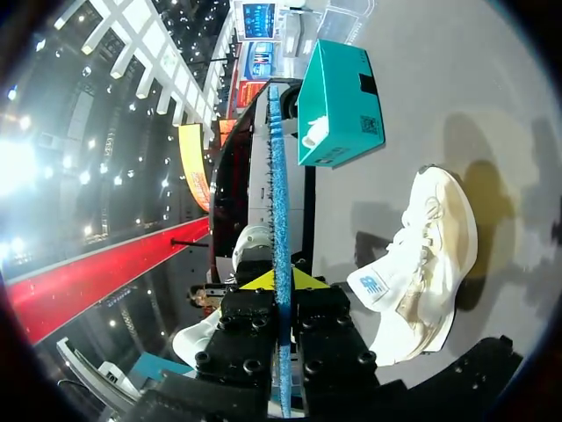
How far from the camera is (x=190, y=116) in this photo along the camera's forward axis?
634.6 centimetres

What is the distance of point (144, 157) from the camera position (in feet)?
14.920

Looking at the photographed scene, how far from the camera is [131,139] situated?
3862 millimetres

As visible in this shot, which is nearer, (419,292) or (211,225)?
(419,292)

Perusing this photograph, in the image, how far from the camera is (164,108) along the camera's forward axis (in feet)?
16.428

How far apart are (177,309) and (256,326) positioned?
317.08 inches

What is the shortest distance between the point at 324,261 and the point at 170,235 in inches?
260.15

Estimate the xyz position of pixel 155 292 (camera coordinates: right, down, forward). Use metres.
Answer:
(-4.464, 3.108, 4.731)

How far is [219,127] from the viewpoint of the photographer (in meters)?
6.368

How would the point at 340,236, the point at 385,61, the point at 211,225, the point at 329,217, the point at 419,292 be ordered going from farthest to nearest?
the point at 211,225 > the point at 329,217 > the point at 340,236 > the point at 385,61 > the point at 419,292

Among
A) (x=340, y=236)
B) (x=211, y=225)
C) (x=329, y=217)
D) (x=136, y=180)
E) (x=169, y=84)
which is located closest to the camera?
(x=340, y=236)

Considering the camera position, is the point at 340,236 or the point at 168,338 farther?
the point at 168,338

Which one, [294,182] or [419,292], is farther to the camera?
[294,182]

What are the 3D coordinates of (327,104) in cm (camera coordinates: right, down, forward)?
(8.7, -20.4, 34.4)

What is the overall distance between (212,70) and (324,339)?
9.246 meters

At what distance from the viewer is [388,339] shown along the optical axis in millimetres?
179

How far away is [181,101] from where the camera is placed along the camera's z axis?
18.704 ft

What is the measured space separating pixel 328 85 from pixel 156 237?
659.1 centimetres

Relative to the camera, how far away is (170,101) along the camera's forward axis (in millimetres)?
5196

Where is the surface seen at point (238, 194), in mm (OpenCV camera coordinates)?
(-684, -112, 2674)

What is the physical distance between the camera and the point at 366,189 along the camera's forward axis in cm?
45.6

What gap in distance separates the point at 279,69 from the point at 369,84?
23.892ft

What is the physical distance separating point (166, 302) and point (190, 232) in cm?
298.0
